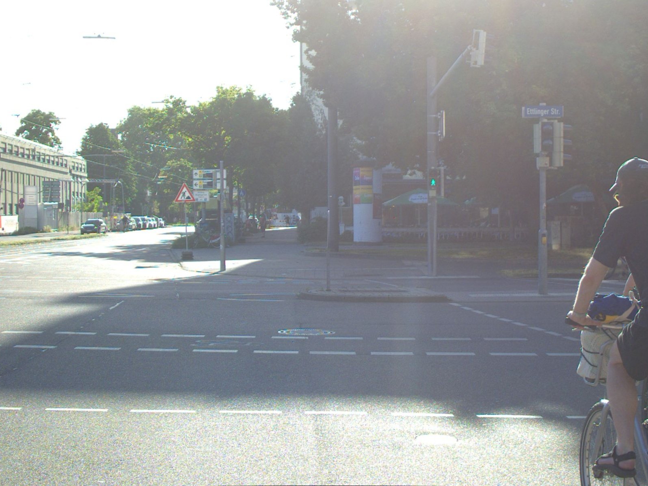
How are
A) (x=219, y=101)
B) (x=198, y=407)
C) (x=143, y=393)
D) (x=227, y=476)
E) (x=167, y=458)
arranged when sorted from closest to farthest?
(x=227, y=476)
(x=167, y=458)
(x=198, y=407)
(x=143, y=393)
(x=219, y=101)

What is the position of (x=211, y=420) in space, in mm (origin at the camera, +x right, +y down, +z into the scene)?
(-872, 1376, 10790)

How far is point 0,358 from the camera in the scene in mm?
15034

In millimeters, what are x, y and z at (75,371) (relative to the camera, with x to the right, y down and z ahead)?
(-2500, 1292, 13979)

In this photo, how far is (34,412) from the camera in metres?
11.2

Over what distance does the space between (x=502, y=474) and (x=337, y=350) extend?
25.8ft

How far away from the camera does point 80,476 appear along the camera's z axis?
8423mm

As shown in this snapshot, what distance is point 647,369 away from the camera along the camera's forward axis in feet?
19.8

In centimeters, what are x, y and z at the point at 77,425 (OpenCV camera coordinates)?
(-185, 136, 1041)

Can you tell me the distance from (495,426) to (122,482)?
3.62 m

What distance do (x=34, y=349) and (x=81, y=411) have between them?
5.04m

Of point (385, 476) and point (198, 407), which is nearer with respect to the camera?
point (385, 476)

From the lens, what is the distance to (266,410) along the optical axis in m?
11.4

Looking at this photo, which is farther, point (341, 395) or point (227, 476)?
point (341, 395)

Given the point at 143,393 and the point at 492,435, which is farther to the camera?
the point at 143,393

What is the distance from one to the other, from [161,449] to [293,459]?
3.06 ft

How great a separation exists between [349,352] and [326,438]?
6.39m

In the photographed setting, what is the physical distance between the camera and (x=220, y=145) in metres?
77.8

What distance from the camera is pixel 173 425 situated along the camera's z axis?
1057 cm

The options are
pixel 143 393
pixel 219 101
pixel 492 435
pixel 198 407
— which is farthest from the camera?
pixel 219 101

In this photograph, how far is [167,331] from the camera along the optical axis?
1859cm

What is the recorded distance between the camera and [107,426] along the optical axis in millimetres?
10412

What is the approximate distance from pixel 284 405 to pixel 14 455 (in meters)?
3.13
